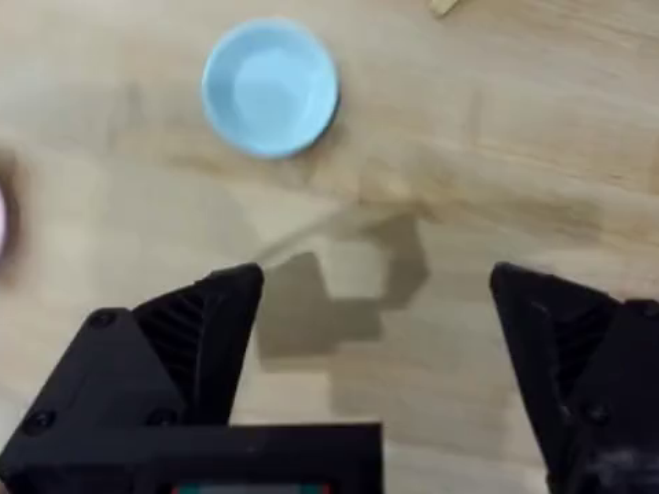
[request] Please tell me the depth of pixel (147,88) as seen from the camera. Answer in m. Answer in JSON.
[reply] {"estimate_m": 0.310}
[request] How far off is pixel (37,232) from pixel (107,281) (m)? Answer in JSON.
[reply] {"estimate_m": 0.050}
[request] Let me know the depth of pixel (507,117). Answer in m. Answer in JSON.
[reply] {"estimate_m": 0.305}
[request] what depth is pixel (363,48) at
Answer in m. Answer in JSON.
[reply] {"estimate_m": 0.308}
[request] What distance is there between pixel (507,117) and pixel (644,176) (m)? Answer in JSON.
[reply] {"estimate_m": 0.096}
[request] From where this photo was taken, how far away is pixel (107,281) (m)? Answer in JSON.
[reply] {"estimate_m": 0.311}
